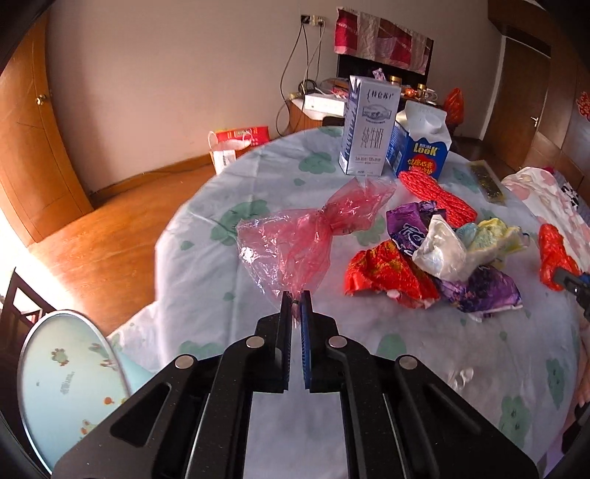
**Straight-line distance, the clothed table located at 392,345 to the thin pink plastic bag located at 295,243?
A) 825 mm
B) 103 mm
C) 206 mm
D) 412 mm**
B

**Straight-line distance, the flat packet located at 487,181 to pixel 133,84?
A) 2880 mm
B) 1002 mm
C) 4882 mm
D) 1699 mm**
D

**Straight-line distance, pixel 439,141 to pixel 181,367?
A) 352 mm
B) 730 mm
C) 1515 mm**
A

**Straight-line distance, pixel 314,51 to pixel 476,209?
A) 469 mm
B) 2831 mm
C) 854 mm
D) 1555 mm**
D

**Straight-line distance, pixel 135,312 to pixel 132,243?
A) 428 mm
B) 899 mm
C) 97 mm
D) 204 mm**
A

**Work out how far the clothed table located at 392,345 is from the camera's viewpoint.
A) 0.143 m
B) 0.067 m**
A

